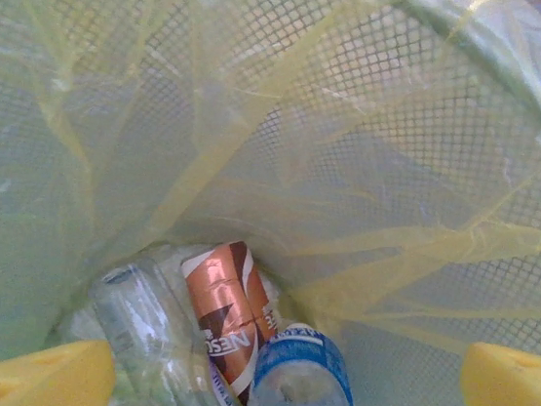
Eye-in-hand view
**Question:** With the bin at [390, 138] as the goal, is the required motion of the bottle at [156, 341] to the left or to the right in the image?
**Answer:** right

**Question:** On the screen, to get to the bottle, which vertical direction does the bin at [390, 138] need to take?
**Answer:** down

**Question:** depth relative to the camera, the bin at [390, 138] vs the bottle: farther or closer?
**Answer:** closer

